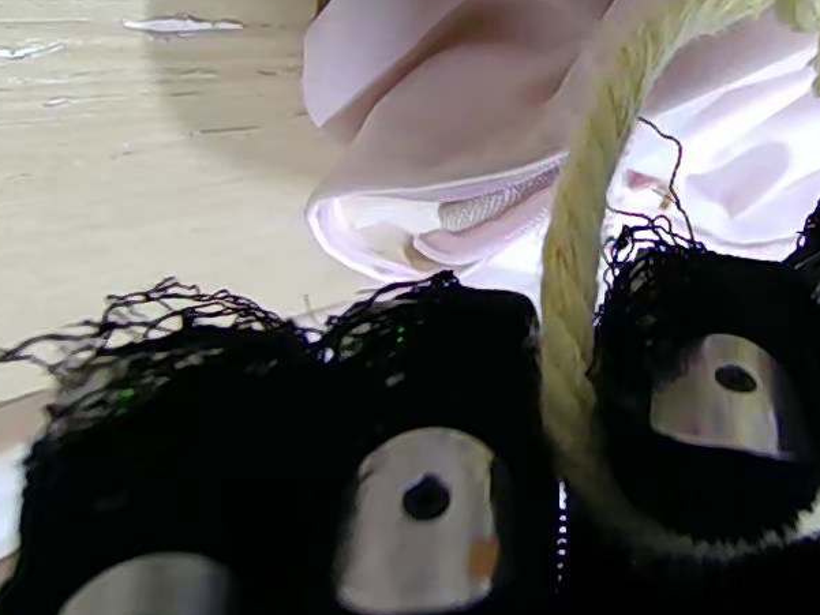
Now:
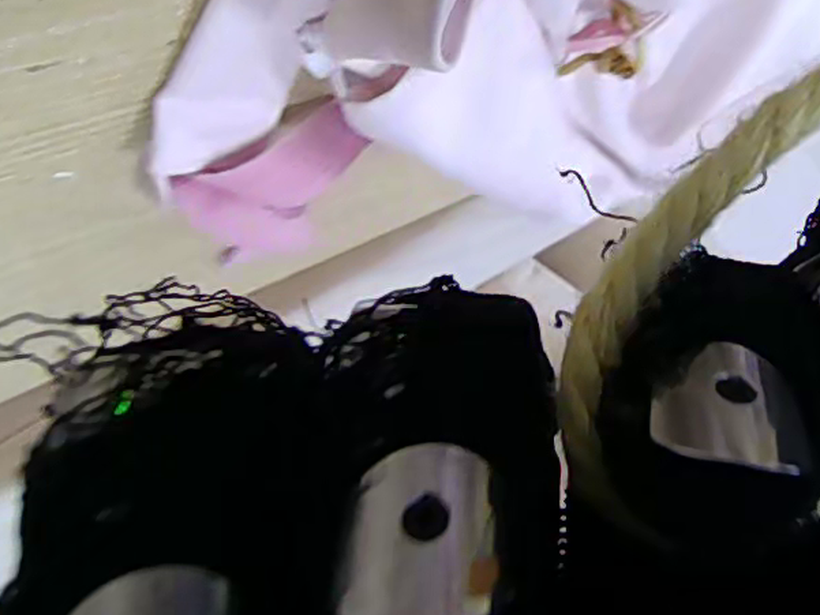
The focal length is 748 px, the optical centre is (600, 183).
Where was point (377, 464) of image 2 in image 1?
on the gripper
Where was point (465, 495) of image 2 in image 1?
on the gripper
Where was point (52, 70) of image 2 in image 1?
out of view
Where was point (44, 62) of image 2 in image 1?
out of view
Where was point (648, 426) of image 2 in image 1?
on the gripper
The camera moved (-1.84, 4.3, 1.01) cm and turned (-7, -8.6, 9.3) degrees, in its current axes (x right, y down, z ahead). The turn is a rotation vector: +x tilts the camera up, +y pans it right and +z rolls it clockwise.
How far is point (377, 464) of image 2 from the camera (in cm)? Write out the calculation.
Same point in image 1: it moves with the camera, so can't triangulate
Depth by eye ≈ 7.8 cm
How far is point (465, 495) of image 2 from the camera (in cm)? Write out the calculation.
Same point in image 1: it moves with the camera, so can't triangulate
Depth by eye ≈ 7.5 cm
